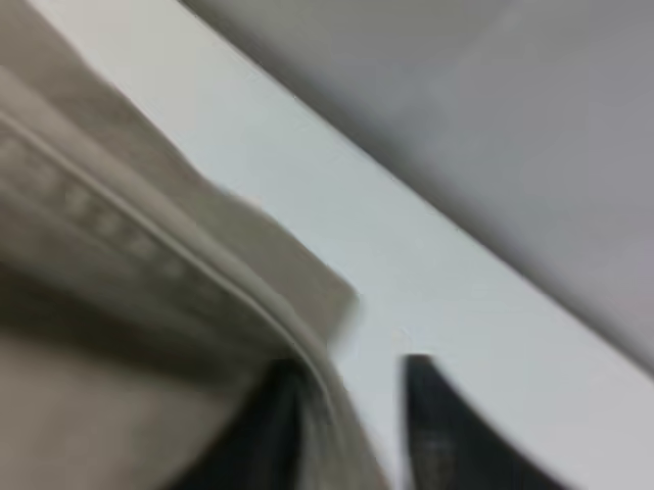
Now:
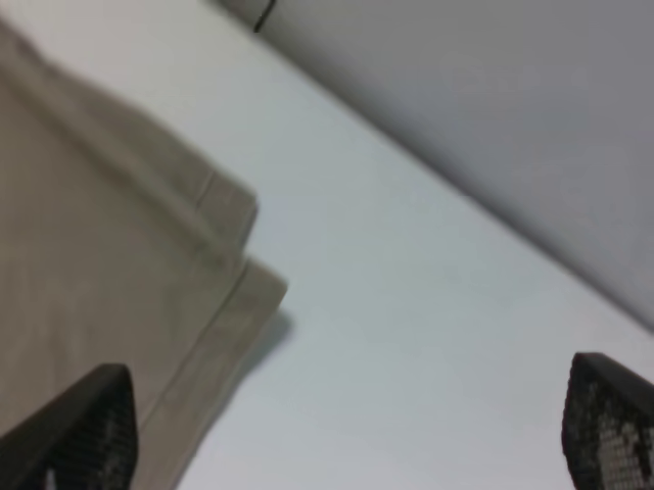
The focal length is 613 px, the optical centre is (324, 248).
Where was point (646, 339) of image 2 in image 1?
out of view
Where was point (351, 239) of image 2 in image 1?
[442, 292]
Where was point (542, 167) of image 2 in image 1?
[649, 232]
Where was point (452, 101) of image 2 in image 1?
[557, 157]
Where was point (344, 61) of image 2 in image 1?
[446, 111]
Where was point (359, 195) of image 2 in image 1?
[452, 247]
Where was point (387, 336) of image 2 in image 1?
[476, 398]
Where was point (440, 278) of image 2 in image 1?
[533, 340]
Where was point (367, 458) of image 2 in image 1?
out of view
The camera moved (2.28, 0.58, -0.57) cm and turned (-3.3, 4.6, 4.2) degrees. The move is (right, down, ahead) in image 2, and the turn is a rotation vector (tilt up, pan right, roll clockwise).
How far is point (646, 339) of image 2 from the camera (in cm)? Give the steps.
Match in image 1: out of view, so can't triangulate
Depth by eye ≈ 42.6 cm
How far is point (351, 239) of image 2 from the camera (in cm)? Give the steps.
Match in image 1: (442, 292)
Lens distortion: small
Without the rotation = (442, 292) rotated by (3.3, -4.6, -4.2) degrees = (393, 249)
Shift in x = 393 − 351 = 42 px
Pixels from centre = 393 − 324 = 69 px
Depth = (focal length × move right − pixels from centre × move ahead) ÷ shift = (613 × 2.28 − 69 × (-0.57)) ÷ 42 = (1397.64 − (-39.33)) ÷ 42 = 1436.97 ÷ 42 = 34.2 cm
